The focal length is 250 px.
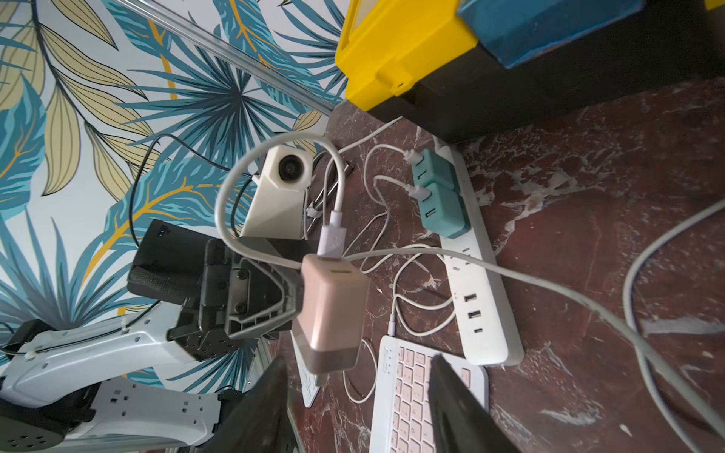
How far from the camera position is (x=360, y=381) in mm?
372

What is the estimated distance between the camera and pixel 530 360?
0.207 m

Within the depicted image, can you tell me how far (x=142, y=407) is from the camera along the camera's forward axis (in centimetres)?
37.8

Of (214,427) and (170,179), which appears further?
(170,179)

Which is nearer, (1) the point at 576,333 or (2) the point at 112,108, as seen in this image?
(1) the point at 576,333

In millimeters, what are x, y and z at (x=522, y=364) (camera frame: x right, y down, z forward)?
(138, 109, 211)

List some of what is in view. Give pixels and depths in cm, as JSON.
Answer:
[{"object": "usb plug", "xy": [333, 236], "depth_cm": 15.6}, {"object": "pink charger", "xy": [333, 310], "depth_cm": 12.2}]

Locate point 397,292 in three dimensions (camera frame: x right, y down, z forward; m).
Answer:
(0.057, 0.090, 0.356)

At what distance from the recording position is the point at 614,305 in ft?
0.574

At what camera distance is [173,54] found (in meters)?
0.664

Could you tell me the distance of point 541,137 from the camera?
0.800 ft

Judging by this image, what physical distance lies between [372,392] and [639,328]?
28.4 centimetres

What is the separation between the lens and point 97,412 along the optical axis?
338mm

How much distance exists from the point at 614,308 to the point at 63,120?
97.3 centimetres

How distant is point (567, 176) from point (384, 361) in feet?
0.910

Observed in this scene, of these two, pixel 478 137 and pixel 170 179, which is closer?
pixel 478 137

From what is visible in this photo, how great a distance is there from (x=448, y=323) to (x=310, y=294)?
20.1 centimetres

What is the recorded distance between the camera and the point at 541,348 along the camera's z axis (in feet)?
0.665
